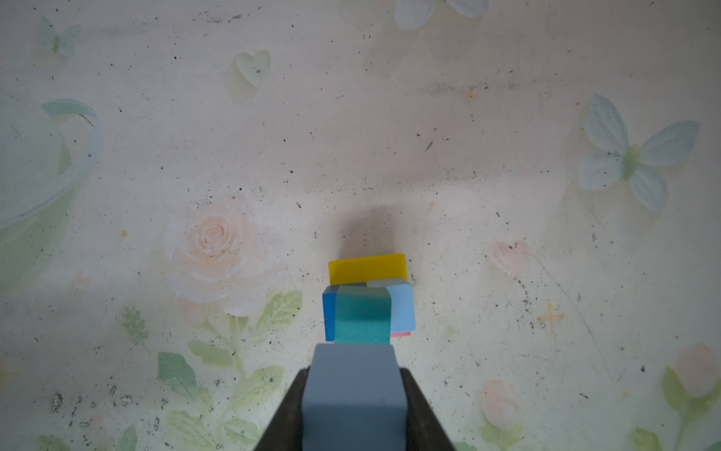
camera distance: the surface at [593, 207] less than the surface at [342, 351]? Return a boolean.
false
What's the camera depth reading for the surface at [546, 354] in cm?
24
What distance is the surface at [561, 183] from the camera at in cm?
24
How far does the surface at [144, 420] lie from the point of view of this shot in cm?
24
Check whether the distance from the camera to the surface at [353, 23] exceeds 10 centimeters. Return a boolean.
true
